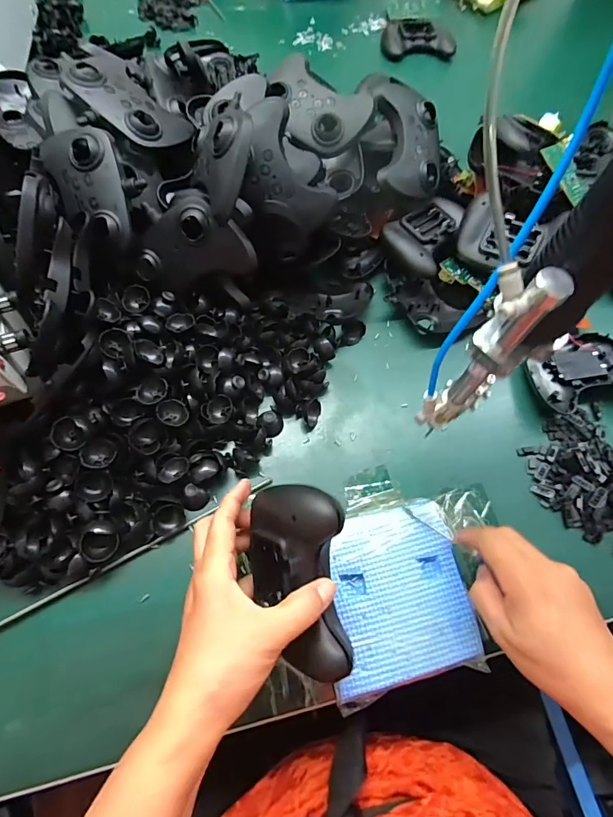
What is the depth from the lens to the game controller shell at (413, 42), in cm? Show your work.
Edge pixels: (380, 43), (456, 41)
True span parallel to the image plane ≈ 13.0 cm
Span in pixels = √((456 - 380)² + (43 - 41)²) = 76 px
Focal length ≈ 420 px
Distance from the camera = focal length · true span / span in pixels = 420 · 13.0 / 76 = 71.8 cm
